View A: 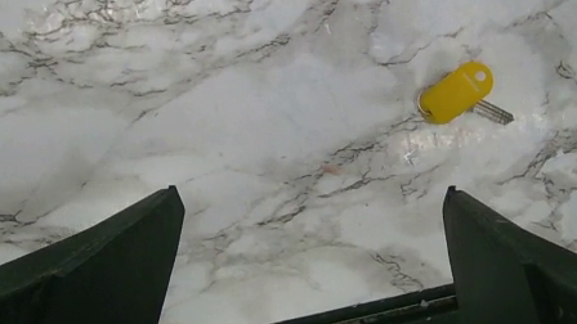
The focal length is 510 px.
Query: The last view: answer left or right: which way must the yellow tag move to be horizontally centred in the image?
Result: left
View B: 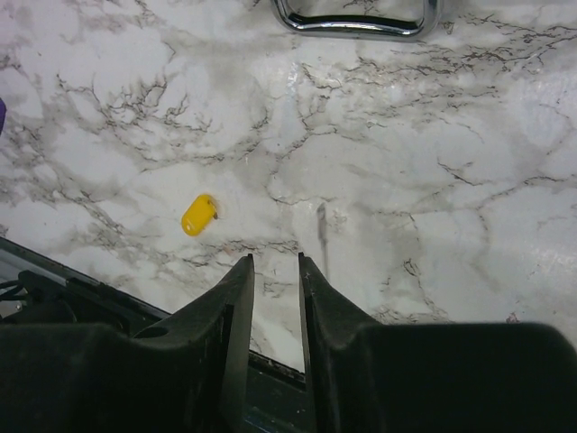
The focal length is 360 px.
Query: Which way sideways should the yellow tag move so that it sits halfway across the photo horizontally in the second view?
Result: right
